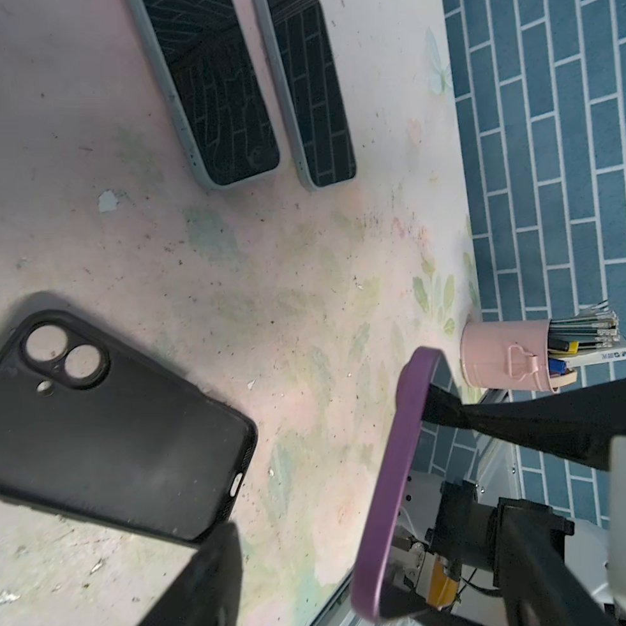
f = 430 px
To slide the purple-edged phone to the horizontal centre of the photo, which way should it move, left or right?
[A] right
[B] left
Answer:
[B]
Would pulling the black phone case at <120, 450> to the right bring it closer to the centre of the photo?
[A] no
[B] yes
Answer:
[B]
